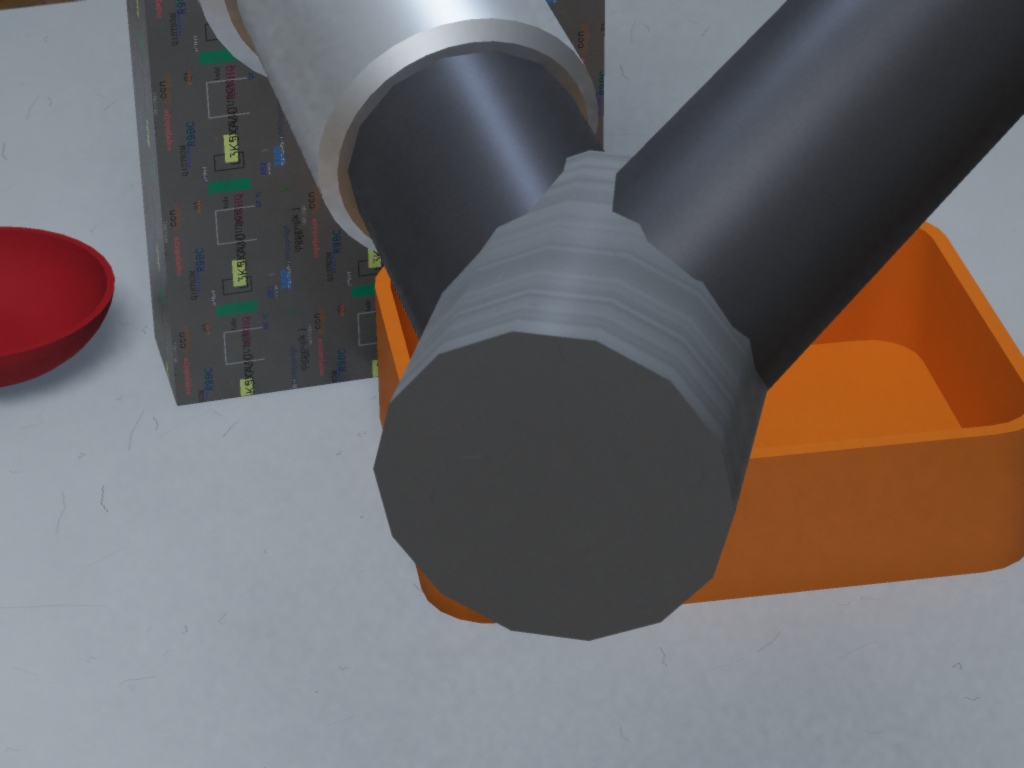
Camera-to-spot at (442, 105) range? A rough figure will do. ~50cm
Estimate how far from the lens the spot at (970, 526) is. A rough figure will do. ~96cm
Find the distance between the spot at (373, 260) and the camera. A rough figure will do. ~106cm
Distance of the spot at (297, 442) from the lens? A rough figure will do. ~105cm
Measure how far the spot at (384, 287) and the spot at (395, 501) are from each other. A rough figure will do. ~59cm
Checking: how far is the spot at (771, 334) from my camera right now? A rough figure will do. ~46cm
